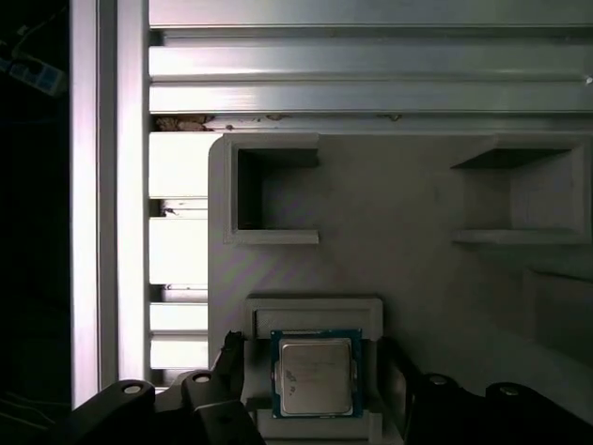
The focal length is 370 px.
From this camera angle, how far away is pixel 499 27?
0.569 feet

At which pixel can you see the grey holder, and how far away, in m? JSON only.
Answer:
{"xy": [420, 213], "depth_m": 0.165}

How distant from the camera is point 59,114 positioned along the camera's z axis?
100.9 cm

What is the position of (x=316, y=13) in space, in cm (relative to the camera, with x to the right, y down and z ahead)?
(0.9, -9.7, 17.4)

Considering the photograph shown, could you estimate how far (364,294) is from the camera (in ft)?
0.540

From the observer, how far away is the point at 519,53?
0.568 ft

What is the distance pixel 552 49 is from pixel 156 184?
195 millimetres

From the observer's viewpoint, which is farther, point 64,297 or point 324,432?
point 64,297

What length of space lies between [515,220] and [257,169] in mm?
114

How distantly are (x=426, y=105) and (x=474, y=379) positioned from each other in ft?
0.416

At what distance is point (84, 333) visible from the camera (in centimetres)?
17.1

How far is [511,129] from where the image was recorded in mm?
174

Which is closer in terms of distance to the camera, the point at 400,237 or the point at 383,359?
the point at 383,359

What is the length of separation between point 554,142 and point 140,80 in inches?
6.80

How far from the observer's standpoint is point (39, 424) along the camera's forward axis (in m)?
1.006

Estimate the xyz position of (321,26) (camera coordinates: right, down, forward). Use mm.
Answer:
(12, -91, 174)

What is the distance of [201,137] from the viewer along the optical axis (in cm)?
17.3

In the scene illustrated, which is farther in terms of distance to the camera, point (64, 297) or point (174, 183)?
point (64, 297)
